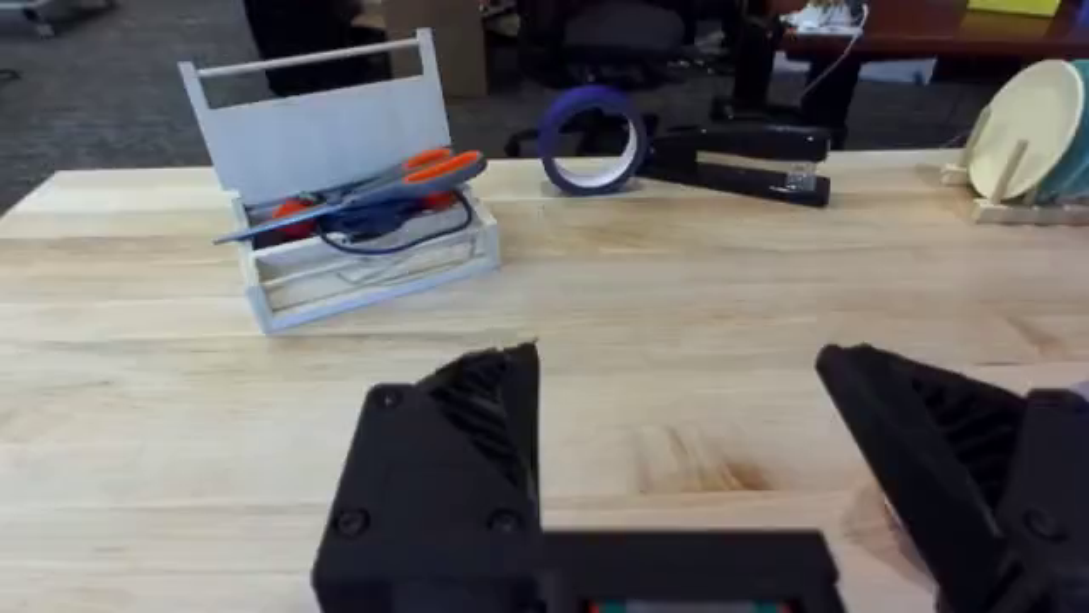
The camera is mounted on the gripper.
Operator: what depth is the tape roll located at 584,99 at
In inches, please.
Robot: about 20.9 in
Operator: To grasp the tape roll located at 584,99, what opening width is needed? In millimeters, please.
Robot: about 95 mm
